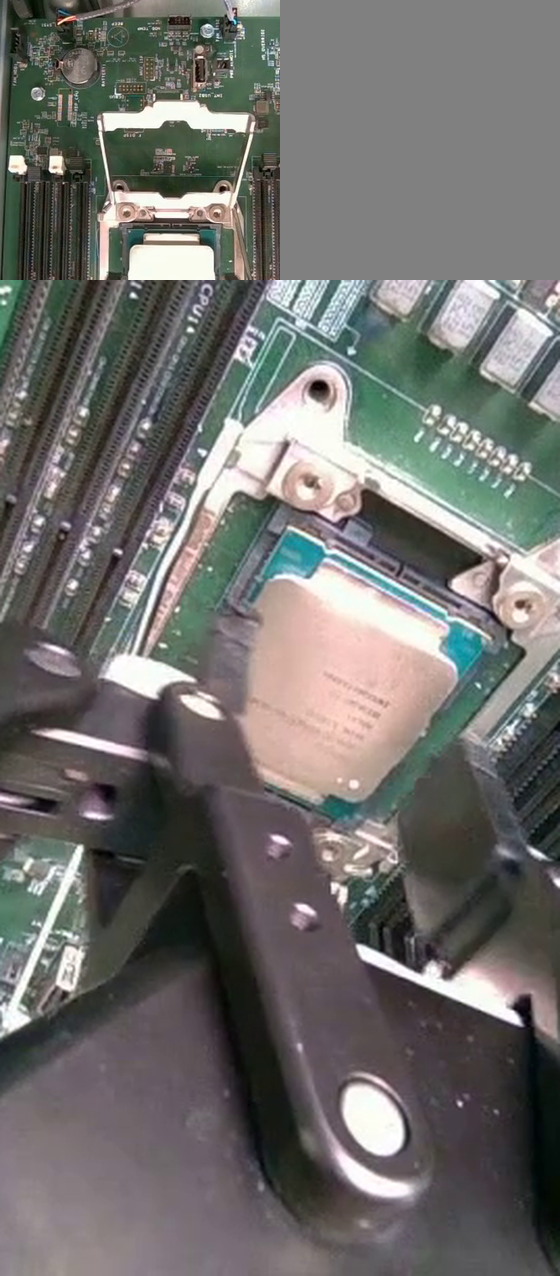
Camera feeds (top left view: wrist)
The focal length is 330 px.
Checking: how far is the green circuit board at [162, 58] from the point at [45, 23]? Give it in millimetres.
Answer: 71 mm
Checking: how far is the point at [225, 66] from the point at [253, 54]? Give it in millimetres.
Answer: 20 mm
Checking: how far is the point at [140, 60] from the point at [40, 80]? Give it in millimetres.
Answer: 57 mm
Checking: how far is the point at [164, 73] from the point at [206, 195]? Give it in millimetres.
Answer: 71 mm
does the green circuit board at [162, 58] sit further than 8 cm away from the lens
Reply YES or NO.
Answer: YES
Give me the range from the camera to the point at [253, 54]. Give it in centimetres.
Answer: 18.2 cm
